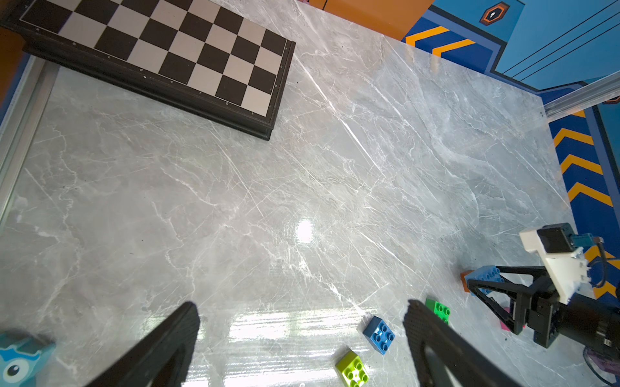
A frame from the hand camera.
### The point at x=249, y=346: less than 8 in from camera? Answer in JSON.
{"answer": false}

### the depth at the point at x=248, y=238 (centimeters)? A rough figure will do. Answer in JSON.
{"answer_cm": 30}

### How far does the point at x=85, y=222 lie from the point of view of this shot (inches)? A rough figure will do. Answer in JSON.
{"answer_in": 10}

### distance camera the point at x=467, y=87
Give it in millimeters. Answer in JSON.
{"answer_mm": 556}

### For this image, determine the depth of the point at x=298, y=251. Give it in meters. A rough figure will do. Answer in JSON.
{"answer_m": 0.32}

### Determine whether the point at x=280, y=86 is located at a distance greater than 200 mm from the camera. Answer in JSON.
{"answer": true}

